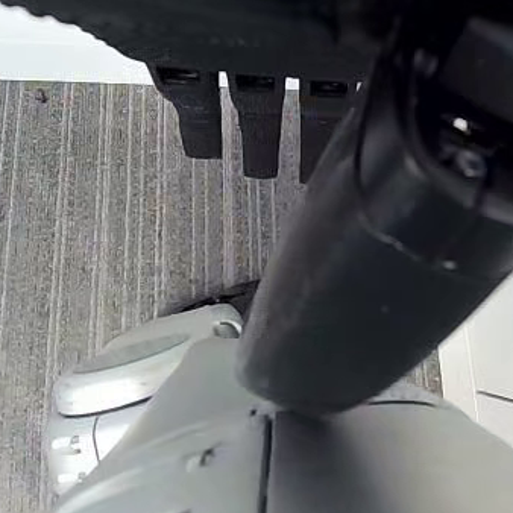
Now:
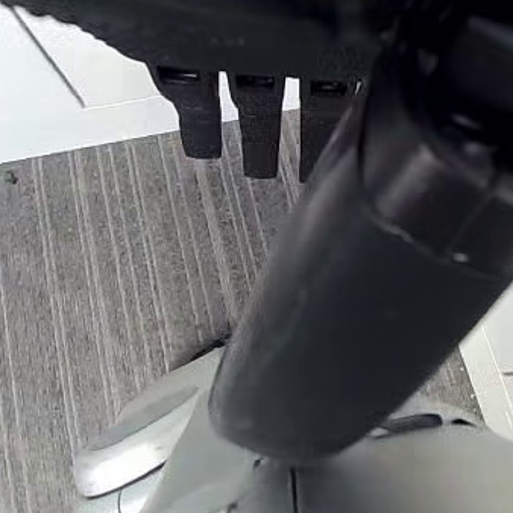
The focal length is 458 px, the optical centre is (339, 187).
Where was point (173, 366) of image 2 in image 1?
[162, 313]
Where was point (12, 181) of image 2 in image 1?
[42, 100]
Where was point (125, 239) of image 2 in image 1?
[140, 181]
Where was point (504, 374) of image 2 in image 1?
[478, 392]
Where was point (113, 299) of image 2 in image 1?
[116, 237]
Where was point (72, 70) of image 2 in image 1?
hidden
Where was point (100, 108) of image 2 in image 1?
hidden
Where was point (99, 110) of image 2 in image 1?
hidden
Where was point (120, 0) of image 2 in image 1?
on the gripper
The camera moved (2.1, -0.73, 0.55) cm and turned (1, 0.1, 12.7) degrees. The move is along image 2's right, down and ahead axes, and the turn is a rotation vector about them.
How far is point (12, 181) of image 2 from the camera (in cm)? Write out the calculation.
Match in image 1: (42, 100)
Lens distortion: small
Without the rotation = (42, 100) rotated by (-1, -0.1, -12.7) degrees = (30, 175)
Disparity in x = 30 − 12 = 18 px
Pixels from centre = 30 − 339 = -309 px
Depth = (focal length × move right − pixels from centre × move ahead) ÷ disparity = (458 × 2.1 − (-309) × 0.55) ÷ 18 = (961.8 − (-169.95)) ÷ 18 = 1131.75 ÷ 18 = 62.9 cm
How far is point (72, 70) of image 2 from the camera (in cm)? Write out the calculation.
Match in image 1: hidden, so can't triangulate
Depth by eye ≈ 50.0 cm
